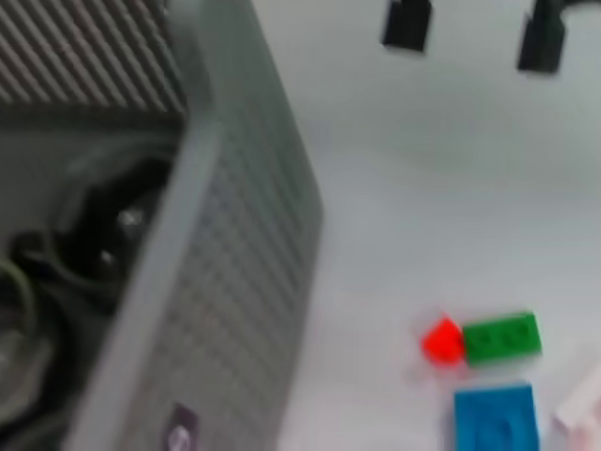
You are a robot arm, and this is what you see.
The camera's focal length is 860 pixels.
Work out the camera-relative left/right, up/down and forward/back move that takes the blue block at 494,419 to the spot where the green block at 509,337 is.
8 mm to the right, 27 mm up and 18 mm forward
Does the green block at 509,337 measure under 30 mm across?
yes
